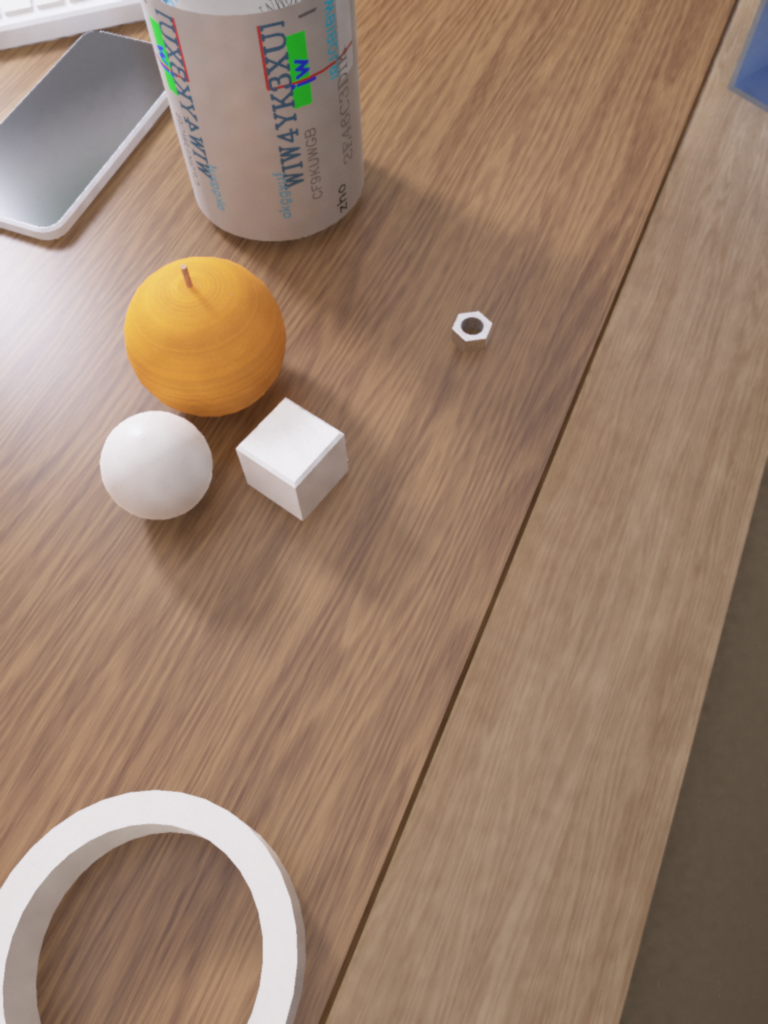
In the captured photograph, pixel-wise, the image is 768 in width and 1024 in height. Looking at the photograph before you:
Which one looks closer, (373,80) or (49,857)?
(49,857)

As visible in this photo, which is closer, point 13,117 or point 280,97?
point 280,97

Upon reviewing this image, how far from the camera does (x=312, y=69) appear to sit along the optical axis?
1.073 feet

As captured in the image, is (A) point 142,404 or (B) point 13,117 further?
(B) point 13,117

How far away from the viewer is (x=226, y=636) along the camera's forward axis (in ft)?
1.006

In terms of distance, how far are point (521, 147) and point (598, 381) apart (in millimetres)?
756

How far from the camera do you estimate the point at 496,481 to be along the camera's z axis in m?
0.336

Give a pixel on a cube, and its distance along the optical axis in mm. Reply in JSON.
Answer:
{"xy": [294, 458], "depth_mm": 308}

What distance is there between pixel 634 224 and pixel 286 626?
0.879ft

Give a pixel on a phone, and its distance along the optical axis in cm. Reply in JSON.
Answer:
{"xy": [76, 132], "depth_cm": 43.4}

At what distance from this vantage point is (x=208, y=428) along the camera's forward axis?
0.352 metres

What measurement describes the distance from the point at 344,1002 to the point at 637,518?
2.152ft

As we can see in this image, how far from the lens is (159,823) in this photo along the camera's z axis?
0.253 meters

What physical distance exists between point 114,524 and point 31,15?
0.347 meters

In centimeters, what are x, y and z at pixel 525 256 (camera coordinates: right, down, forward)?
(7.0, -12.6, 39.5)

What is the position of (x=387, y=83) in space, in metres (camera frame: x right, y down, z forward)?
(0.002, -0.246, 0.461)

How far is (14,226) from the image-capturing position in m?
0.405

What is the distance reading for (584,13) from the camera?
48.8 cm

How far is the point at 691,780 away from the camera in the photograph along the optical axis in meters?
0.858
